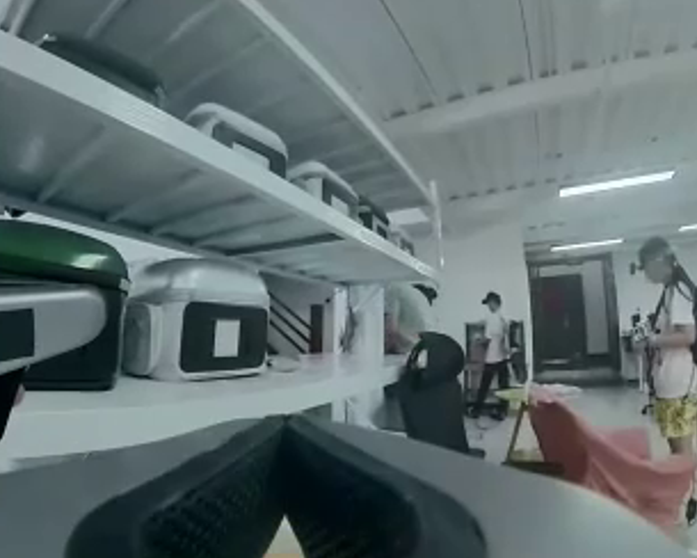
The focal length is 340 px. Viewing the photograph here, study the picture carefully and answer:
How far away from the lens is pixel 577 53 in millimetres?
1882

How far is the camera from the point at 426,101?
2.48 meters

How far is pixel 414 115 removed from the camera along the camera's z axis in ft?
8.52

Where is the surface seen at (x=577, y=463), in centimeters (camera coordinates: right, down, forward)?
(91.9, 73.1, 120.6)

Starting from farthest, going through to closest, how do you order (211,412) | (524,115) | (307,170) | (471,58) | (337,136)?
(524,115) → (471,58) → (337,136) → (307,170) → (211,412)

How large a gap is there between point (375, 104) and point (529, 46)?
1167 millimetres

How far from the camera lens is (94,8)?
1.716 feet

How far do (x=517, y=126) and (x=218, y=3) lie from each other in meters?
2.91

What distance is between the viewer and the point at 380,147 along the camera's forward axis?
49.13 inches

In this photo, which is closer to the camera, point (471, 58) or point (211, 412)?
point (211, 412)

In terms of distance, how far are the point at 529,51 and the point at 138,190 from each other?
2.45 meters

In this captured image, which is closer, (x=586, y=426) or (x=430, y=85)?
(x=586, y=426)

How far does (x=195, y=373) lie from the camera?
63.0 cm

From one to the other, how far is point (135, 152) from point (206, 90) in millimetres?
518

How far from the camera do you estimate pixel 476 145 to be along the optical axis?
10.169 feet

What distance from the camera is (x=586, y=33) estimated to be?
66.74 inches

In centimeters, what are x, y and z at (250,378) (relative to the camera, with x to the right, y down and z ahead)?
(-21.5, 22.6, 74.2)

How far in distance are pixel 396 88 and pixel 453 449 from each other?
7.508 ft

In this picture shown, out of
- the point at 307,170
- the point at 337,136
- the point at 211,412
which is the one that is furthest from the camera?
the point at 337,136

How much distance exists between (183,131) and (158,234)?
662 millimetres

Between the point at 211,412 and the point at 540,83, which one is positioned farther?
the point at 540,83

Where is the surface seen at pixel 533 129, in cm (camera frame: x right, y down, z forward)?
(168.4, -128.8, 279.1)

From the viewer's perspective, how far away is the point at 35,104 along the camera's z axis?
324 millimetres
